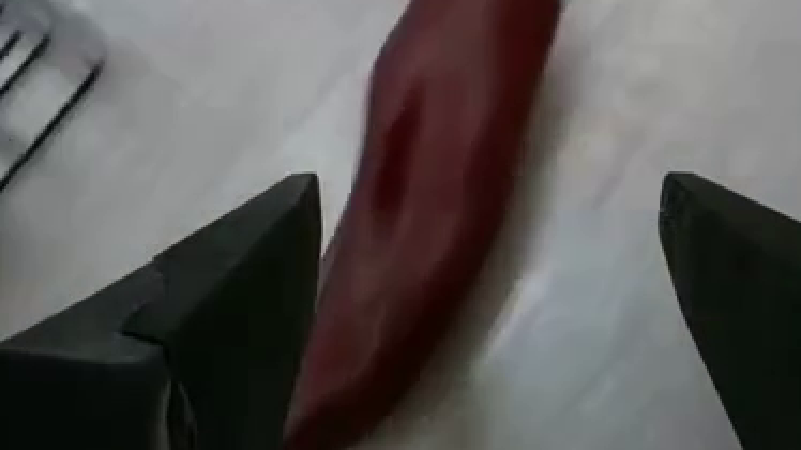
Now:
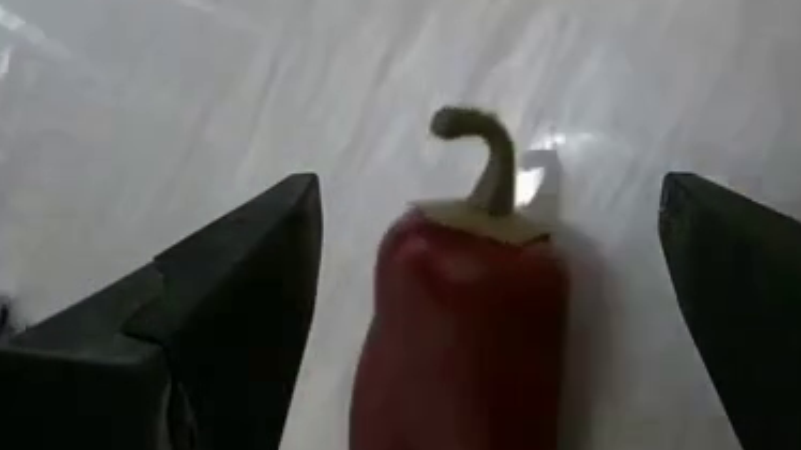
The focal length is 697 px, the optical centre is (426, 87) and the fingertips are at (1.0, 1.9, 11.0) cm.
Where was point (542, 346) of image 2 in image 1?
[529, 49]
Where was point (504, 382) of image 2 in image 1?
[498, 57]
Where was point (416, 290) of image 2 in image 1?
out of view
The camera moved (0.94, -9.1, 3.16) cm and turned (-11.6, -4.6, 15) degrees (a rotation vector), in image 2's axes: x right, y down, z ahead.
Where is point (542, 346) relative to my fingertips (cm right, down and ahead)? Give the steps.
In image 1: (529, 49)
Lens distortion: small
Without the rotation = (529, 49) rotated by (11.6, 4.6, -15) degrees = (558, -131)
Disparity in y = -131 - 346 = -477 px
Pixels from centre = -131 - 87 = -218 px
Depth = (focal length × move down - pixels from centre × move ahead) / disparity = (697 × (-9.1) - (-218) × 3.16) / (-477) = (-6342.7 - (-688.88)) / (-477) = -5653.82 / (-477) = 11.9 cm
Right of the camera = (x - centre x) × depth / focal length = (542 - 426) × 11.9 / 697 = 2.0 cm
Down from the camera = (y - centre y) × depth / focal length = (346 - 87) × 11.9 / 697 = 4.4 cm
From the fingertips = (right, down, depth) - fingertips = (2.0, 4.4, 11.9) - (1.0, 1.9, 11.0) = (1.0, 2.5, 0.9) cm
Between the fingers? no
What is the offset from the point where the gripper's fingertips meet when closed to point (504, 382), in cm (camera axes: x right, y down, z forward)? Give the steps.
In image 1: (498, 57)
Lens distortion: small
Without the rotation = (498, 57) rotated by (11.6, 4.6, -15) degrees = (528, -113)
Disparity in y = -113 - 382 = -495 px
Pixels from centre = -113 - 87 = -200 px
Depth = (focal length × move down - pixels from centre × move ahead) / disparity = (697 × (-9.1) - (-200) × 3.16) / (-495) = (-6342.7 - (-632)) / (-495) = -5710.7 / (-495) = 11.5 cm
Right of the camera = (x - centre x) × depth / focal length = (504 - 426) × 11.5 / 697 = 1.3 cm
Down from the camera = (y - centre y) × depth / focal length = (382 - 87) × 11.5 / 697 = 4.9 cm
From the fingertips = (right, down, depth) - fingertips = (1.3, 4.9, 11.5) - (1.0, 1.9, 11.0) = (0.3, 3.0, 0.5) cm
Between the fingers? no
